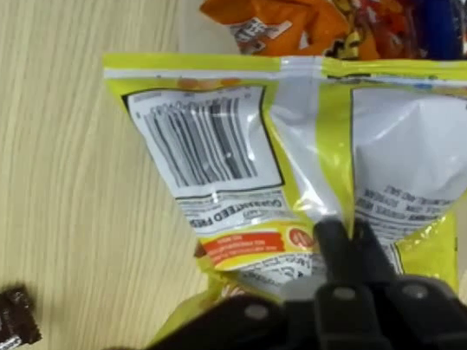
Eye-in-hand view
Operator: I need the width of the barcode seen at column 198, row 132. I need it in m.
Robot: Maybe 0.023 m.
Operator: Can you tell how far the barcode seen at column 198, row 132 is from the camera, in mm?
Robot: 160 mm or so.
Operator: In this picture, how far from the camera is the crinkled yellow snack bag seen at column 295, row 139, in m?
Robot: Approximately 0.156 m.
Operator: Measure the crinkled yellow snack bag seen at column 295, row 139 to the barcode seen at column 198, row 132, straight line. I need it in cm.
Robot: Just about 2.4 cm.
